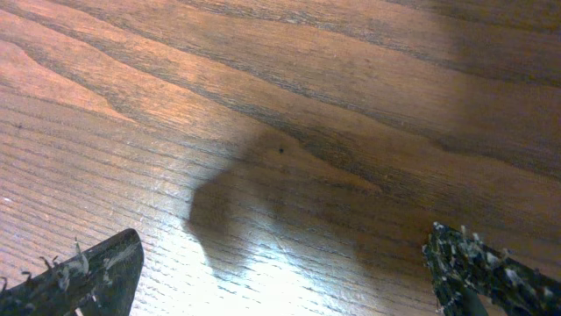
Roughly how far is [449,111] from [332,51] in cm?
4.5

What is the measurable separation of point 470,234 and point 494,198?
1.4 cm

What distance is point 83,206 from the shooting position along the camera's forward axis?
127mm

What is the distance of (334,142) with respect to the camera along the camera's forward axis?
0.339 ft

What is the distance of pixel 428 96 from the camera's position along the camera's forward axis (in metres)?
0.10

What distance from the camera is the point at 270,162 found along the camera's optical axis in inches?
4.27

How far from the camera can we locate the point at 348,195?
103 mm

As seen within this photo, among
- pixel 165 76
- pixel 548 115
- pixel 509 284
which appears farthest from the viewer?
pixel 165 76

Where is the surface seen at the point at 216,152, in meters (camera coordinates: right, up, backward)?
(-0.024, 0.002, -0.113)

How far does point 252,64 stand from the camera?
0.358 ft

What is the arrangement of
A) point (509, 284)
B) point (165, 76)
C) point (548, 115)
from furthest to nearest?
1. point (165, 76)
2. point (548, 115)
3. point (509, 284)

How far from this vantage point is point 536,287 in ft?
0.20

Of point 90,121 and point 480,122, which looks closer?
point 480,122

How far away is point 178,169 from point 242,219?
0.110ft

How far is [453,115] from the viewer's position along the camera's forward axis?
0.10 m

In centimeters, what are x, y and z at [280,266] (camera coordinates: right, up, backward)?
(0.1, -4.2, -10.8)

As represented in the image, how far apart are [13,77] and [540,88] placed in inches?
8.44

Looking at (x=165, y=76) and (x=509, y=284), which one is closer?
(x=509, y=284)

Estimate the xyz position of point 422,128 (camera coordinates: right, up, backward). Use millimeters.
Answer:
(49, 10, -97)

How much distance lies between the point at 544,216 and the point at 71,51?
0.636 feet

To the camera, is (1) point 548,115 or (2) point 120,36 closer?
(1) point 548,115

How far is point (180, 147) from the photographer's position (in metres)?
0.12

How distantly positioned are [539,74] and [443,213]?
0.05 meters
